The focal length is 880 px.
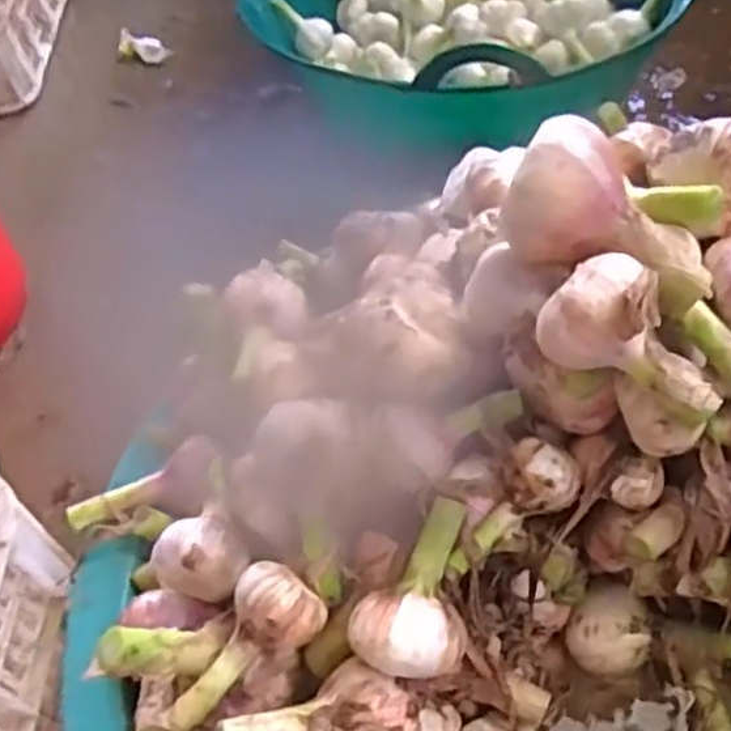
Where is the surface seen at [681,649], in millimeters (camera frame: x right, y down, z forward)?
(192, 172, 496)

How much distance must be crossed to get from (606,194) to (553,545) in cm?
17.2

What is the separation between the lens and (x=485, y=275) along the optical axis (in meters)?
0.439

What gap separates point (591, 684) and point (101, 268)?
112.1 cm

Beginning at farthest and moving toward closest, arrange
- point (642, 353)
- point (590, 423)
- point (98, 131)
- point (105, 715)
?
1. point (98, 131)
2. point (105, 715)
3. point (590, 423)
4. point (642, 353)

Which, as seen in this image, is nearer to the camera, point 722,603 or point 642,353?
point 642,353

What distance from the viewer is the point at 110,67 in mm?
1528

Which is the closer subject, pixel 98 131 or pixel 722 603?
pixel 722 603

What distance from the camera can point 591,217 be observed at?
38.3 centimetres

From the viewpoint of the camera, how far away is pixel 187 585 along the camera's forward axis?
51.0cm

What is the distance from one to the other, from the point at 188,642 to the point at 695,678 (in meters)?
0.302

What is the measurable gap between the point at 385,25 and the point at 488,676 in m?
0.966

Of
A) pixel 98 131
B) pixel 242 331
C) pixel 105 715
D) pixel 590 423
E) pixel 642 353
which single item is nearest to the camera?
pixel 642 353

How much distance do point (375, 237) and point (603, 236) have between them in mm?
293

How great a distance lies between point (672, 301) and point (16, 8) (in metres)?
1.279

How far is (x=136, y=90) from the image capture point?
4.589ft

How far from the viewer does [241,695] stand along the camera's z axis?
455mm

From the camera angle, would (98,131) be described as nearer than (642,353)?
No

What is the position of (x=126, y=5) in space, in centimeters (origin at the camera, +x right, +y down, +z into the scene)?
(-42.0, -64.1, 178.9)

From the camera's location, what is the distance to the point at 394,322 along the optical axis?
1.441ft

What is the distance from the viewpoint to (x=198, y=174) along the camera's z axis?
1.416m

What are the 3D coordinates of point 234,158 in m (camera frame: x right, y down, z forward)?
(-0.185, -0.299, 1.405)

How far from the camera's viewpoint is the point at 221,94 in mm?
1375
